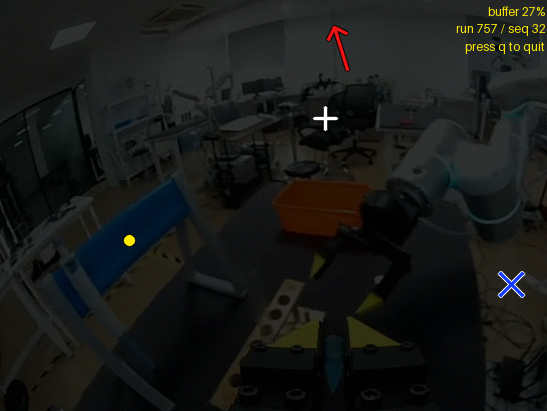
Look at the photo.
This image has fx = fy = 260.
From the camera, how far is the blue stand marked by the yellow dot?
0.35 m
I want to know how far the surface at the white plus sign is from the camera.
2.44 m
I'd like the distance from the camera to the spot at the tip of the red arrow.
4.29 m
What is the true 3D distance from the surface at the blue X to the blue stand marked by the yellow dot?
1.86 m
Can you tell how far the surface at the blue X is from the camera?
1.06 m
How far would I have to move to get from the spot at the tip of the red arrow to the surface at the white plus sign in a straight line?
3.35 m
